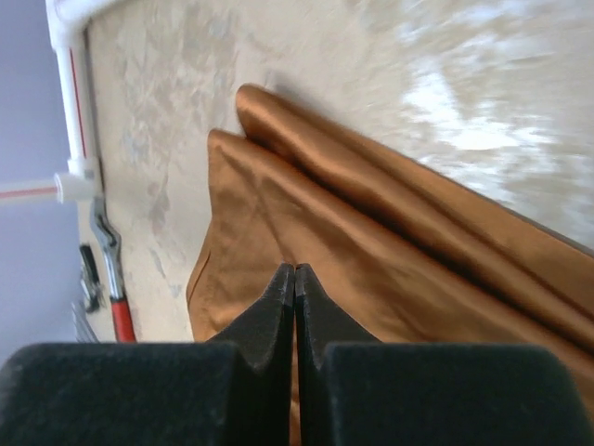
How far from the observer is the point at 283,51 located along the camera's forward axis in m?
0.22

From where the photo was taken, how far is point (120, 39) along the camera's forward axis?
378mm

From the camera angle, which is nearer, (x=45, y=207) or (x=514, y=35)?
(x=514, y=35)

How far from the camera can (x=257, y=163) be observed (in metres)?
0.22

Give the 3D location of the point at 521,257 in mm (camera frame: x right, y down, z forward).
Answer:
(78, 12, 139)

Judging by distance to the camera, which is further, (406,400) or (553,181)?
(553,181)

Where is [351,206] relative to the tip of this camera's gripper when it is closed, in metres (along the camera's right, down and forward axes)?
(0.026, -0.025, 0.040)

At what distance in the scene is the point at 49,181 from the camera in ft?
1.49

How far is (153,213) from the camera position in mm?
384

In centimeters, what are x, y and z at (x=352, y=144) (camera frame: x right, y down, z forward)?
(2.6, -3.7, 18.9)

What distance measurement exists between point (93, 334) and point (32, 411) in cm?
72.7

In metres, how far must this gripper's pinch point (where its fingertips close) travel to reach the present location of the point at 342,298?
0.06

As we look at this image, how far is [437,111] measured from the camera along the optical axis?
6.15 inches

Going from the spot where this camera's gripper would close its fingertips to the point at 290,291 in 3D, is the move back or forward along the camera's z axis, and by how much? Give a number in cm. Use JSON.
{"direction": "back", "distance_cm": 3.8}

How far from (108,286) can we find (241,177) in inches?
15.33

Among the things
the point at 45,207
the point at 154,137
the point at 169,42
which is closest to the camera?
the point at 169,42

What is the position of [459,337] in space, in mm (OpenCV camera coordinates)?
(64, 45, 157)

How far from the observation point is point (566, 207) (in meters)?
0.13

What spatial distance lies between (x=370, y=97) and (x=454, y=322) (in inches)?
4.00

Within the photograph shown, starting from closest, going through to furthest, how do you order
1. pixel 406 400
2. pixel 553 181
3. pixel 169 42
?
1. pixel 406 400
2. pixel 553 181
3. pixel 169 42

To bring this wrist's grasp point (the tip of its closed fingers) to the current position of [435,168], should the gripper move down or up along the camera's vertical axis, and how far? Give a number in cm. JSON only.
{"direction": "up", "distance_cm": 3.9}

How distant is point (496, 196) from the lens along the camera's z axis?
145 mm

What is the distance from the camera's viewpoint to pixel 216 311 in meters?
0.31

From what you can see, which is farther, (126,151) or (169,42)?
(126,151)

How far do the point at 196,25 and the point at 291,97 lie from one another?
0.11m

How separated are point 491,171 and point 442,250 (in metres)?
0.04

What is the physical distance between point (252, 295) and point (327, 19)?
0.557ft
